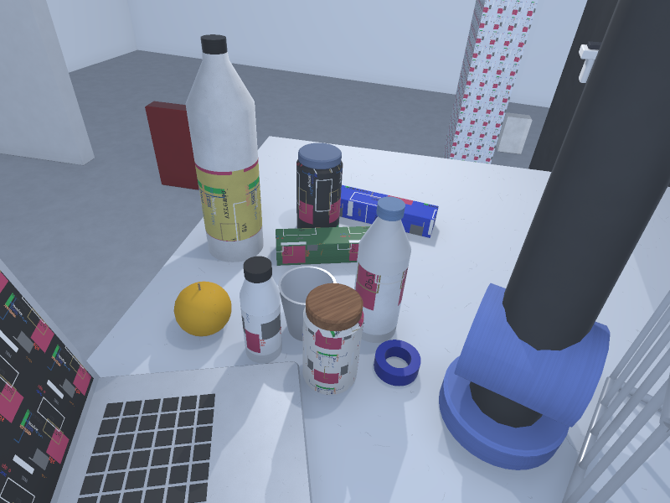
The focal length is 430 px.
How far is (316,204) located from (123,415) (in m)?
0.390

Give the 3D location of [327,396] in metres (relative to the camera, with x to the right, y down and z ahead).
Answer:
(-0.009, 0.164, 0.494)

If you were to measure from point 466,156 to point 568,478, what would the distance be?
190.1 cm

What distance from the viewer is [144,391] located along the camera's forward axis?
0.473 metres

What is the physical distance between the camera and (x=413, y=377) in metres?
0.509

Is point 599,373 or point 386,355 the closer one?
point 599,373

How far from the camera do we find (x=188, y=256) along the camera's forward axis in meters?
0.680

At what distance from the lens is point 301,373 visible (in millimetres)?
517

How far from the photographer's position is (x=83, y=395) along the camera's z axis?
0.449 metres

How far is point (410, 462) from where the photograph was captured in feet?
1.437

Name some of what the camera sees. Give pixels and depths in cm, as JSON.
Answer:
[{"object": "jar", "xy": [332, 338], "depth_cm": 43.1}, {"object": "bottle", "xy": [383, 270], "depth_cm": 48.6}, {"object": "box", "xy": [318, 245], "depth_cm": 65.9}]

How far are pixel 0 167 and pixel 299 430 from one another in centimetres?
244.7

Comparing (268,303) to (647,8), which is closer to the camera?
(647,8)

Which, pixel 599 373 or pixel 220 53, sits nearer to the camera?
pixel 599 373

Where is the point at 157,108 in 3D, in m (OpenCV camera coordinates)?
(-0.765, -0.614, 1.866)

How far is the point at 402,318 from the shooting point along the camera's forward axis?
597mm

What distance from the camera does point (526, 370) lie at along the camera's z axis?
378 millimetres

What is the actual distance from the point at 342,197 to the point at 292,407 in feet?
1.339
